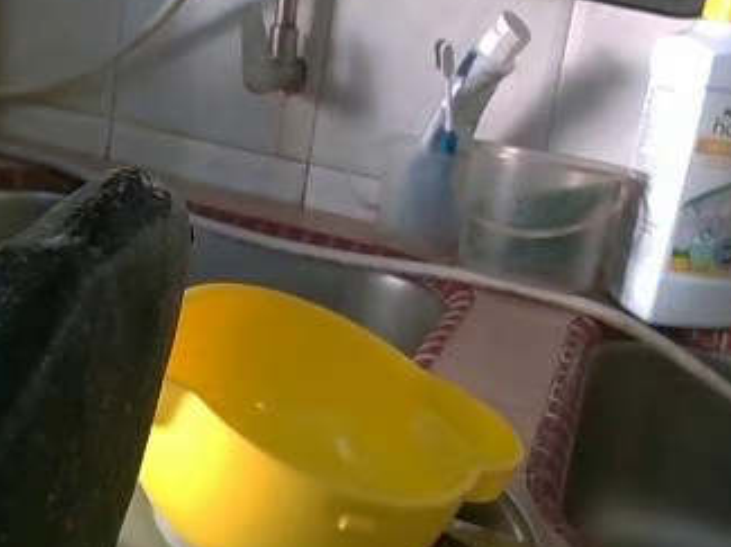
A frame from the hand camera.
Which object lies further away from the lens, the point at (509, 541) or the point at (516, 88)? The point at (516, 88)
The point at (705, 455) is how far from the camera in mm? 607 millimeters
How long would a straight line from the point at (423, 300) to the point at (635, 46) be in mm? 243 millimeters
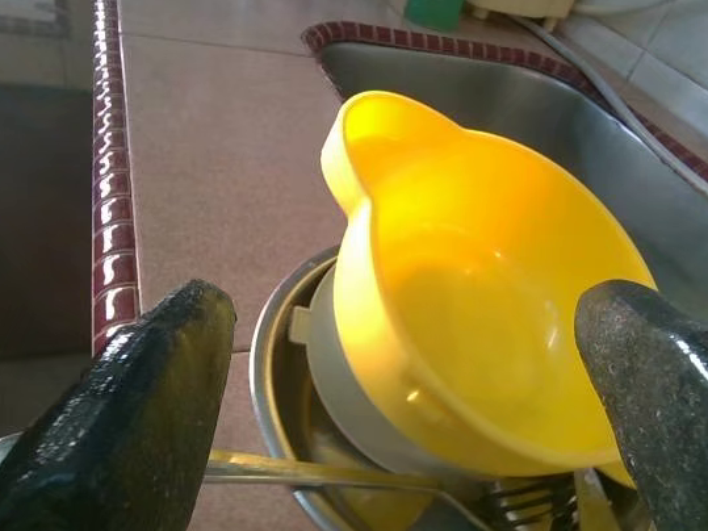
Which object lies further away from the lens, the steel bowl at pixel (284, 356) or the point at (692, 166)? The point at (692, 166)
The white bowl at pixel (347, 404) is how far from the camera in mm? 161 millimeters
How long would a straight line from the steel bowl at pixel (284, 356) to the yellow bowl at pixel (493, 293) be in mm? 78 millimeters
